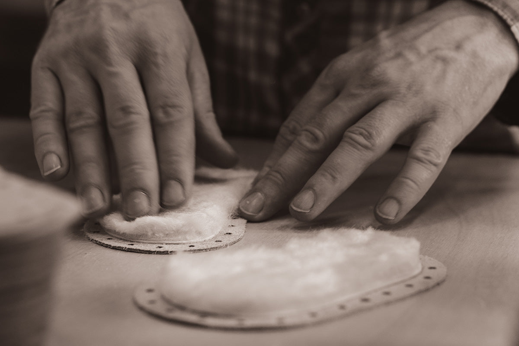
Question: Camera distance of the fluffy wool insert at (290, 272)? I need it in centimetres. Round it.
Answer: 38 cm.

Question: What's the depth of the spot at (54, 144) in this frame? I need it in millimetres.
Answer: 506 mm.

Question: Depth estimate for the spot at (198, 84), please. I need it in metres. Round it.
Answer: 0.57 m.

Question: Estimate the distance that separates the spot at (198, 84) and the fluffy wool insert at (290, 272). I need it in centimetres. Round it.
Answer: 22 cm.

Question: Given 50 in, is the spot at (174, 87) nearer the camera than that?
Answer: Yes.

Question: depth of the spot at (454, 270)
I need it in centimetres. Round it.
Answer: 42 cm.

